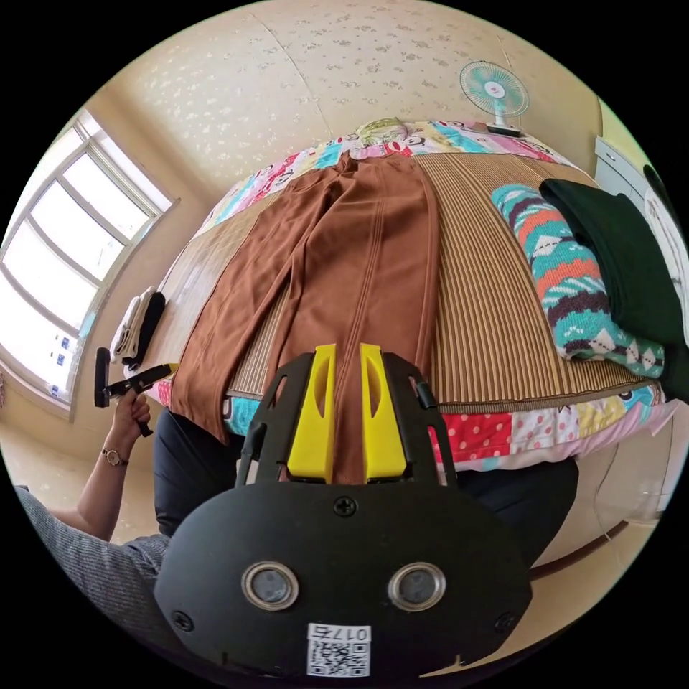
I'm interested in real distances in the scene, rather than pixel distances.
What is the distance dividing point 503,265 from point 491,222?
11.9 centimetres

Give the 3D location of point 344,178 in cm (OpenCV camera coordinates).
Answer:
(0.4, -51.0, 46.3)

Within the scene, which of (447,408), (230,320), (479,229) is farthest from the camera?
(230,320)

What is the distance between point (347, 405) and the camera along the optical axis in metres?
0.23

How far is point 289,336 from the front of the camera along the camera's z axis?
317 millimetres

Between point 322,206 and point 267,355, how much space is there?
0.41m

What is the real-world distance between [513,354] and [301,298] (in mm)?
331

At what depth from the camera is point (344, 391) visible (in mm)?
244

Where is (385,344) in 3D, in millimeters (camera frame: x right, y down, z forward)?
(52, -7, 248)

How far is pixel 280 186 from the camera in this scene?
2.260 ft

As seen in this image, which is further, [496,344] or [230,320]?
[230,320]

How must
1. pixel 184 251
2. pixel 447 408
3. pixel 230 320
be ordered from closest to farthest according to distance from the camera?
1. pixel 447 408
2. pixel 230 320
3. pixel 184 251

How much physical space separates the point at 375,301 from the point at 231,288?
1.253ft

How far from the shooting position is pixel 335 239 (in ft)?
1.15

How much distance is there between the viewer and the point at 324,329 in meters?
0.29

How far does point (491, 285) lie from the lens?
22.8 cm

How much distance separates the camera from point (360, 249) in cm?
33.2

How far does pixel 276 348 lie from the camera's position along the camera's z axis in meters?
0.31

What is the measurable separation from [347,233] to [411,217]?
0.13 m

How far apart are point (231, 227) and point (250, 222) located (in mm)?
154

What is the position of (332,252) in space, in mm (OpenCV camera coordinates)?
(-21, -183, 348)

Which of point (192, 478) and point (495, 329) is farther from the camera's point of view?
point (192, 478)

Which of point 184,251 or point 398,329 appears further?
point 184,251
